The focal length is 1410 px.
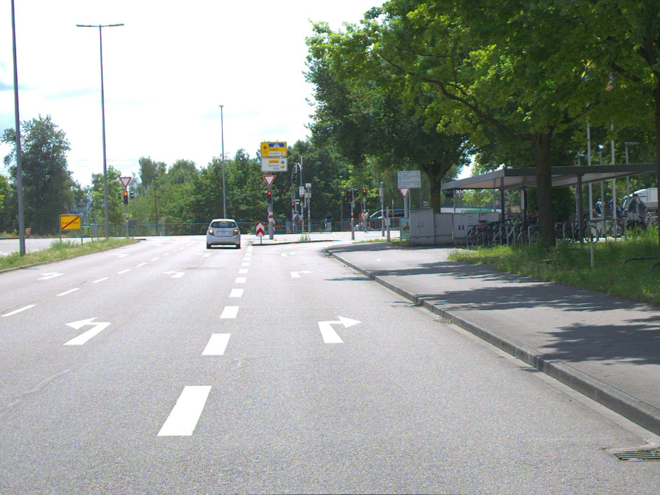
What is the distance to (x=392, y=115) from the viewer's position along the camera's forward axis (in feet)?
204

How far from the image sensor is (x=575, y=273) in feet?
94.0

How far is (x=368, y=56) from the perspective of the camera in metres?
39.1

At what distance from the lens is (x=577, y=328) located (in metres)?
18.1

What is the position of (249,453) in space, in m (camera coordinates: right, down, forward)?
(-0.55, 1.38, 9.59)

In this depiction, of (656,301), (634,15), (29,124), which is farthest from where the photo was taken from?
(29,124)

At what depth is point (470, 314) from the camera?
70.4ft

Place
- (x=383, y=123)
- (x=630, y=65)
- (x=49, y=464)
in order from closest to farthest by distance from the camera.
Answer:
(x=49, y=464) < (x=630, y=65) < (x=383, y=123)

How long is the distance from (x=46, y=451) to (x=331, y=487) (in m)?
2.43

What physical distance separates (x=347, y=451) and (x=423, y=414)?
75.1 inches

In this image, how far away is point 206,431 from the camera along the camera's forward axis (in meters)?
10.5

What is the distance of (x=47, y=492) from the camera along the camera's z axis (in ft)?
27.1

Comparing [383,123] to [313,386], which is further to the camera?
[383,123]

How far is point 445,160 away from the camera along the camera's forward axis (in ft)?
211

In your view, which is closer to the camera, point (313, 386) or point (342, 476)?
point (342, 476)

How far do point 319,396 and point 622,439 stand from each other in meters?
3.41

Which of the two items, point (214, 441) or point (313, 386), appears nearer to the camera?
point (214, 441)

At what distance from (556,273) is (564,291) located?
4099 mm

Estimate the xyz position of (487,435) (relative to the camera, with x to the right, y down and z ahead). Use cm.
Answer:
(114, 135, 1019)

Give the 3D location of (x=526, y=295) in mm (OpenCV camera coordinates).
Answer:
(3482, 856, 25055)

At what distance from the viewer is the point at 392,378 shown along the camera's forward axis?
1400 centimetres

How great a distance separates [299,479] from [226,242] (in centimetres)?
6306

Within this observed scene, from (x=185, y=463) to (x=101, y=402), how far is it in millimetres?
3146
